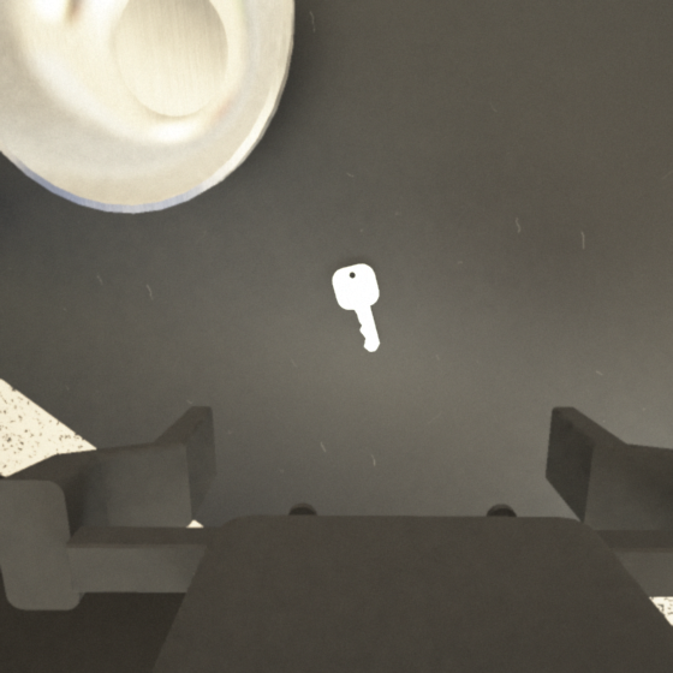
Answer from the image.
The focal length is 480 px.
Along the direction of approach, how far does the key lie ahead of the tips?

11.2 cm

Are my finger tips less than 8.3 cm off from the bowl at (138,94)? (yes/no)

no

Teleop check — nudging the hand 20 cm forward, would it still be short of the surface at (484,329)? (yes/no)

no

Report the distance the surface at (374,240) lies ahead of the fingertips along the gripper's heading.

11.3 cm

